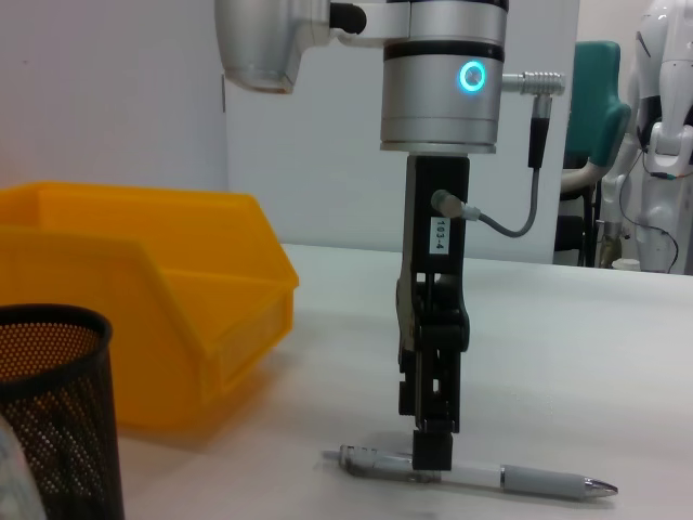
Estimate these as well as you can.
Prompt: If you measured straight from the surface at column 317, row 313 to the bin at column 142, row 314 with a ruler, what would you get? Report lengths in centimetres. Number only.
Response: 24

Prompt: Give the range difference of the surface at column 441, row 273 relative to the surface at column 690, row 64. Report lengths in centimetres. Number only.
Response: -130

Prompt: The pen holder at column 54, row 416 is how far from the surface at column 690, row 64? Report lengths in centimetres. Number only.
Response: 173

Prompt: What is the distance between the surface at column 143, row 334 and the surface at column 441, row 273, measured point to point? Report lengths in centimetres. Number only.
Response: 17

